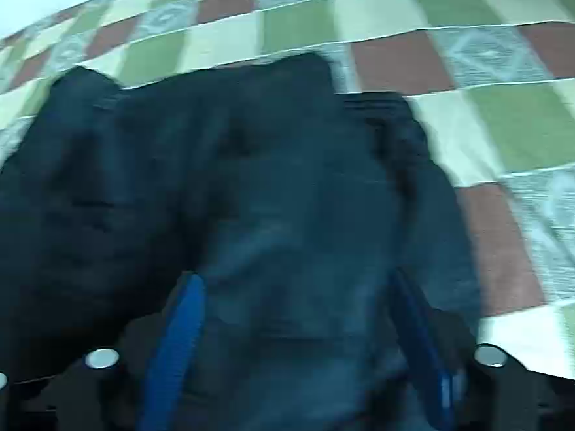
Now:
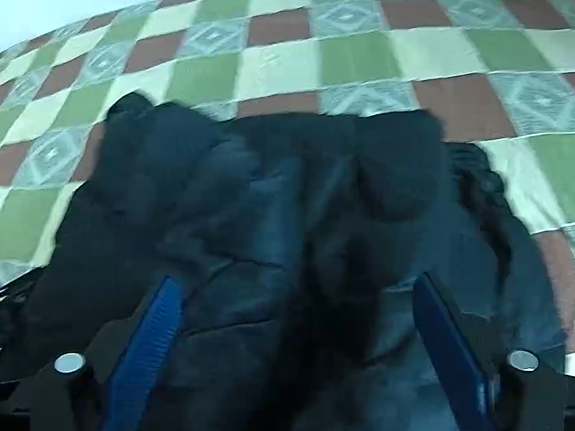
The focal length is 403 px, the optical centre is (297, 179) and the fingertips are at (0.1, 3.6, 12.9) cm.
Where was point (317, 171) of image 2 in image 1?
[202, 121]
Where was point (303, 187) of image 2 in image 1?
[189, 139]
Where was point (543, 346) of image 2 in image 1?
[453, 303]
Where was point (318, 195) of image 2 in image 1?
[201, 145]
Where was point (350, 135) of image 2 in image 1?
[244, 85]
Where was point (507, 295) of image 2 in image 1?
[409, 246]
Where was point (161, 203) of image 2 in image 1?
[64, 163]
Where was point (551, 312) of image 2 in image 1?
[467, 266]
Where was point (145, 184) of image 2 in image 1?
[53, 147]
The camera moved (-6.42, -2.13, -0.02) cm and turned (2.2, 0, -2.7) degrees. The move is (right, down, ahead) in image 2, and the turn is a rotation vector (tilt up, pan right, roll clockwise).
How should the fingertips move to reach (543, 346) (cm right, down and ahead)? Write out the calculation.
In image 1: (453, 303)
Lens distortion: too large to triangulate
Depth by eye ~ 18.7 cm
Right of the camera ~ 14.3 cm
Down from the camera ~ 9.8 cm
From the fingertips = (right, down, depth) - fingertips = (14.3, 9.8, 18.7) - (0.1, 3.6, 12.9) = (14.2, 6.2, 5.8) cm
Between the fingers? no
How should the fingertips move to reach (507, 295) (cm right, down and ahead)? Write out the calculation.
In image 1: (409, 246)
Lens distortion: too large to triangulate
Depth by eye ~ 20.6 cm
Right of the camera ~ 12.3 cm
Down from the camera ~ 6.9 cm
From the fingertips = (right, down, depth) - fingertips = (12.3, 6.9, 20.6) - (0.1, 3.6, 12.9) = (12.2, 3.3, 7.7) cm
Between the fingers? no
